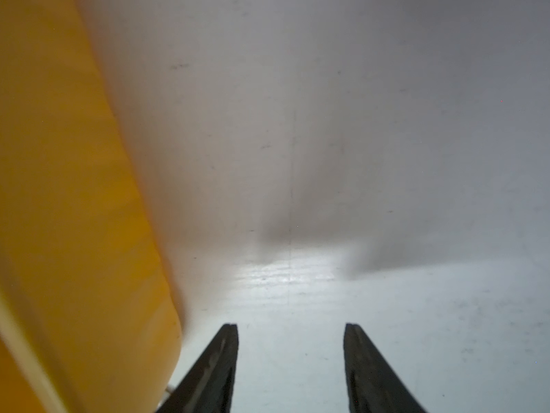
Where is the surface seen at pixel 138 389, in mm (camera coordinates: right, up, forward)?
(-52, -65, 91)

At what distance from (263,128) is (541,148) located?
0.106 metres

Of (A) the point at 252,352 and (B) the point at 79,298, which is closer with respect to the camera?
(B) the point at 79,298

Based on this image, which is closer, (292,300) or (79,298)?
(79,298)

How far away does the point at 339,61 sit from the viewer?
0.084m

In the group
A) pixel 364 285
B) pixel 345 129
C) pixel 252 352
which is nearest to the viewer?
pixel 345 129

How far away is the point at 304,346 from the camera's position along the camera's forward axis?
129 mm

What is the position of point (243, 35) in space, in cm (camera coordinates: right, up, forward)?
(-1.1, 5.8, 8.5)

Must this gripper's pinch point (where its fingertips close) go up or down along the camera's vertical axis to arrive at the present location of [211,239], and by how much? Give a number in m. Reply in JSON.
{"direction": "up", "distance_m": 0.035}

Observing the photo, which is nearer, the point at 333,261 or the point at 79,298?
the point at 79,298

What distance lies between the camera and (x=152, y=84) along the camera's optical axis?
0.094m

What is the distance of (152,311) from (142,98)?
86 mm

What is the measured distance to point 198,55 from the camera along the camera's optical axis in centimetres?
8.8

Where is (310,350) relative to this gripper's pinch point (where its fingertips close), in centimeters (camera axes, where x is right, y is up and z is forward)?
(1.6, -2.5, 3.4)

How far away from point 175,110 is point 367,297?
0.119 m

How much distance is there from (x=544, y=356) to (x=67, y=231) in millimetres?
212

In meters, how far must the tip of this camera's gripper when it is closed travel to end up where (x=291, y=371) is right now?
0.057

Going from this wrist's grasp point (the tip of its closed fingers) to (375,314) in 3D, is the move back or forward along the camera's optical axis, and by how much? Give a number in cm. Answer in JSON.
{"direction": "forward", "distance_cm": 2.2}

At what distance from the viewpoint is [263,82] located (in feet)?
0.291

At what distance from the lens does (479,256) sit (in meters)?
0.100

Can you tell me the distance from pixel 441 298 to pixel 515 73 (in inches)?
3.57

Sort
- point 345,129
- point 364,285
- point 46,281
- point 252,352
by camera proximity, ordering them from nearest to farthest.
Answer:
point 46,281 → point 345,129 → point 364,285 → point 252,352

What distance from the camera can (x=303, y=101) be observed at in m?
0.089

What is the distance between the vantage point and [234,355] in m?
0.099

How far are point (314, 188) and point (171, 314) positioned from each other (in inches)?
3.80

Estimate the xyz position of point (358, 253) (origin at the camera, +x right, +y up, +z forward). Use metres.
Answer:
(0.040, -0.021, 0.108)

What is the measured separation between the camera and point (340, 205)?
101 mm
